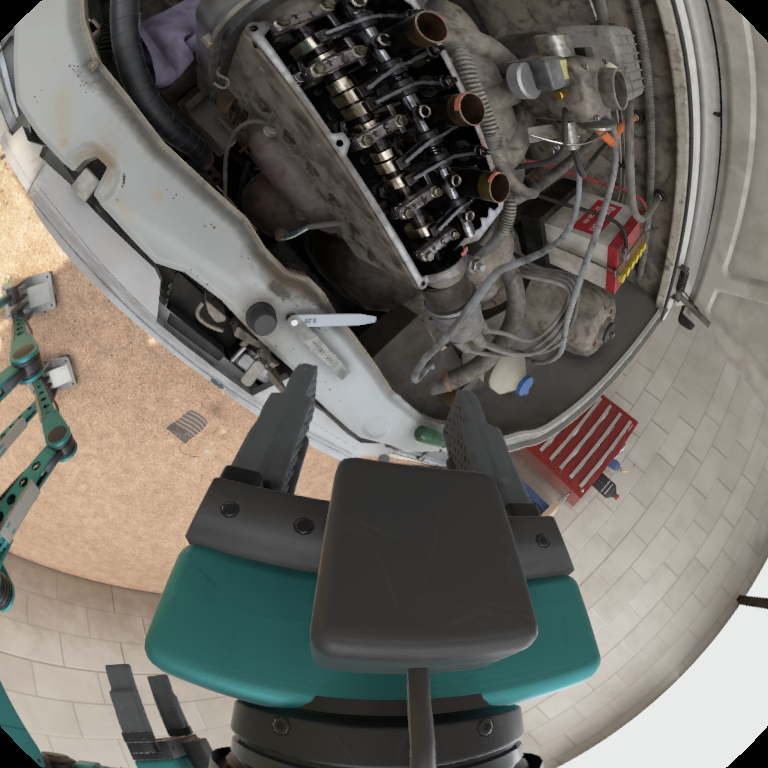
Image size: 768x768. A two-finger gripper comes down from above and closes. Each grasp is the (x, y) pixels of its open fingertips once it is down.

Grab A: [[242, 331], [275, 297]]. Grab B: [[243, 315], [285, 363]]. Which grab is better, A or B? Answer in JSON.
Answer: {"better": "A", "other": "blocked"}

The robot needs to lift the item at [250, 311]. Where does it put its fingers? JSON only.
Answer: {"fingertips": [[238, 328], [283, 304]]}

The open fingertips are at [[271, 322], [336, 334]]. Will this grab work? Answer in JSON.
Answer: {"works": false, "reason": "blocked"}

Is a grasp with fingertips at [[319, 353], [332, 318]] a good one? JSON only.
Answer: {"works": false, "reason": "too_narrow"}

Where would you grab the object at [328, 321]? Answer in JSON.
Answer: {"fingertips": [[311, 372], [342, 297]]}

